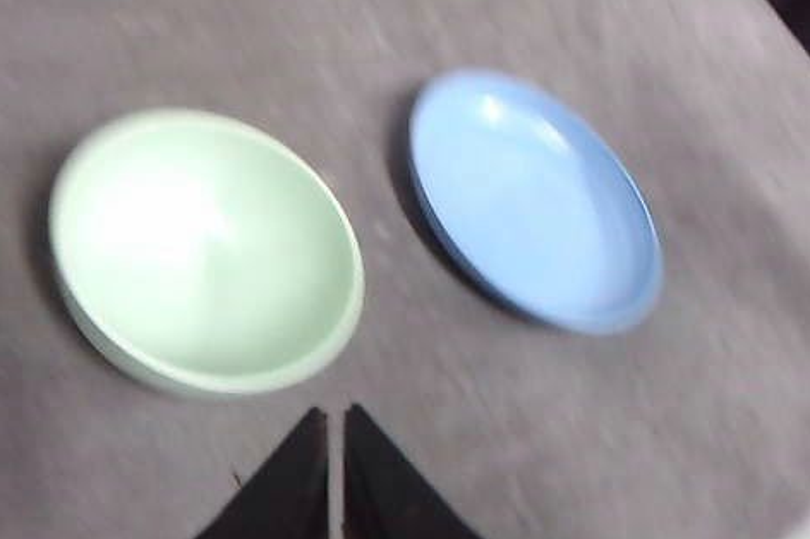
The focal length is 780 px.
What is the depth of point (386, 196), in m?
0.476
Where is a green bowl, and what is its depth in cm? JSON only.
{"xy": [208, 258], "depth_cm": 37.8}
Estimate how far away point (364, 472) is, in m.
0.098
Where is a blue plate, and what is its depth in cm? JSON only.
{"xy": [527, 198], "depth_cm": 53.6}
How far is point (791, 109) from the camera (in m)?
0.848
